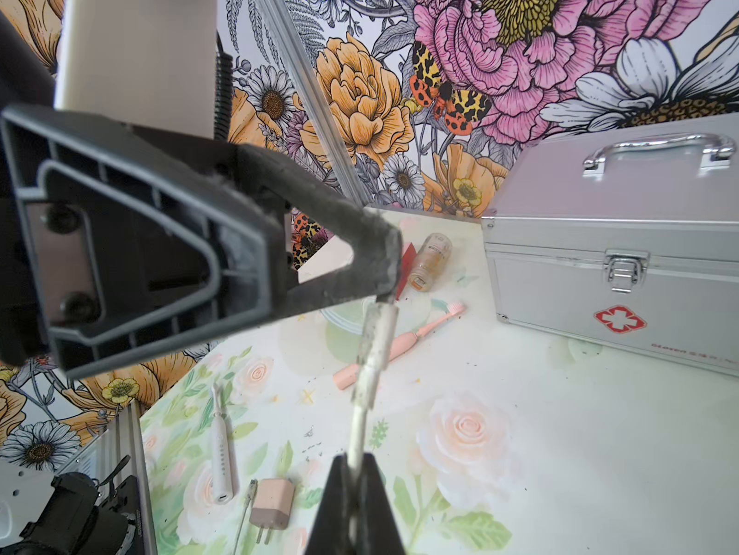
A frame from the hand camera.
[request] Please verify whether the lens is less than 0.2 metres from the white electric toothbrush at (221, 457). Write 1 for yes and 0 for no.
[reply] 0
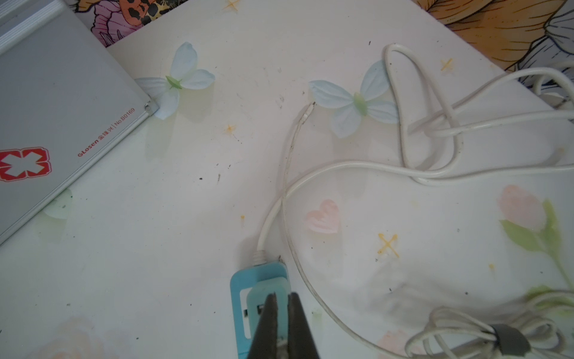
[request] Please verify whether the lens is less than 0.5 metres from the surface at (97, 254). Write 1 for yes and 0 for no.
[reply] 1
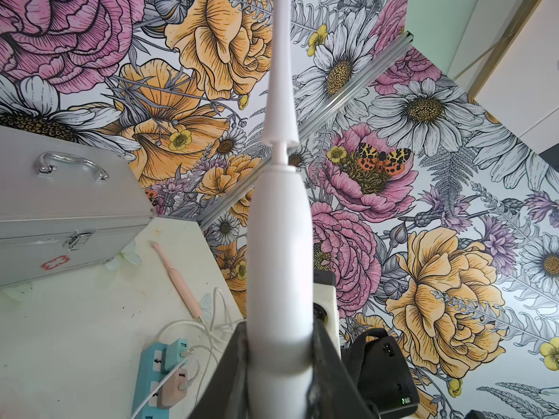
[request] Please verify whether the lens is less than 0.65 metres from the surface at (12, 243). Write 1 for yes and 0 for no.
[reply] 1
